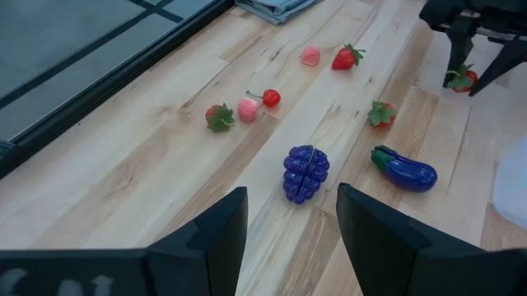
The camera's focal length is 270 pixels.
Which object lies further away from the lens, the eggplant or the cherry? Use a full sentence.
Ranking the eggplant and the cherry by depth, the farther comes out as the cherry.
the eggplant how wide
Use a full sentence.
To grasp the eggplant, the gripper must open about 3.2 cm.
